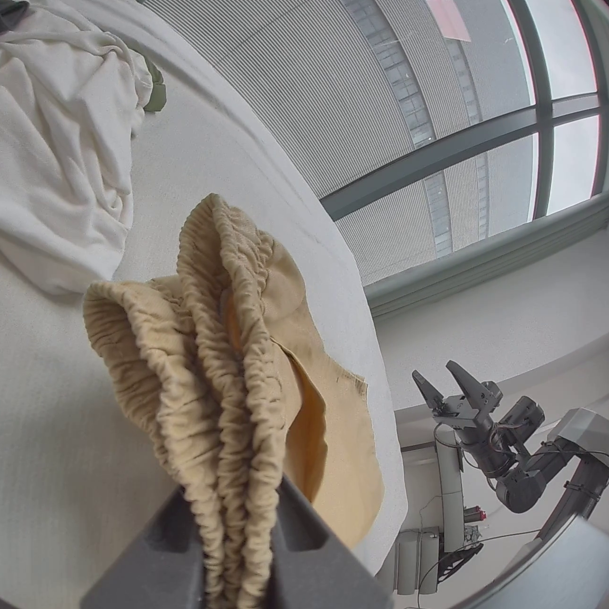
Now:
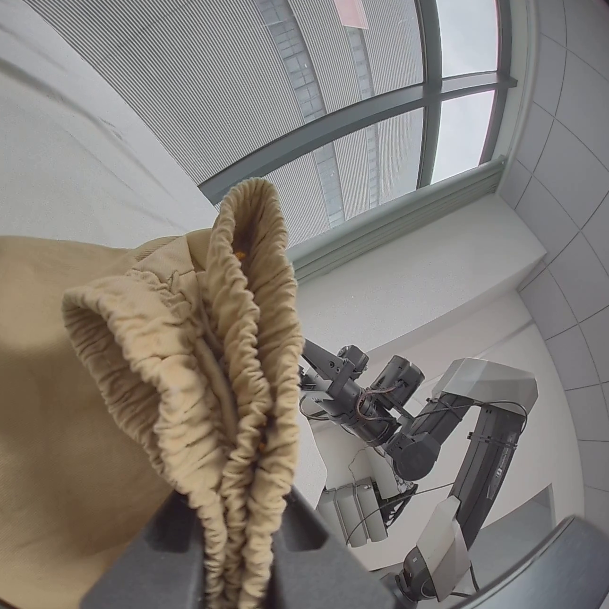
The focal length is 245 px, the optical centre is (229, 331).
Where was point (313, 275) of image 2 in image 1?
[422, 302]
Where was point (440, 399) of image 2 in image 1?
[554, 442]
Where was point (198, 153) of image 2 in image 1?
[317, 172]
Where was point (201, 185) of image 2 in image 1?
[317, 204]
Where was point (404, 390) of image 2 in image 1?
[528, 428]
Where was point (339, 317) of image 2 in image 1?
[441, 351]
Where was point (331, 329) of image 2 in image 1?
[431, 363]
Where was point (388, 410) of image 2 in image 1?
[510, 446]
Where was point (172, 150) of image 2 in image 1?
[293, 168]
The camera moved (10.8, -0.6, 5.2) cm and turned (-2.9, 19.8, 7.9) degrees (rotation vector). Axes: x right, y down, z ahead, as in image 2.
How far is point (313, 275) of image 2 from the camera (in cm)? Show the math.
In image 1: (422, 302)
Lens distortion: too large to triangulate
Depth ≈ 193.0 cm
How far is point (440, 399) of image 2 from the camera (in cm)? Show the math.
In image 1: (554, 442)
Lens distortion: too large to triangulate
Depth ≈ 26.8 cm
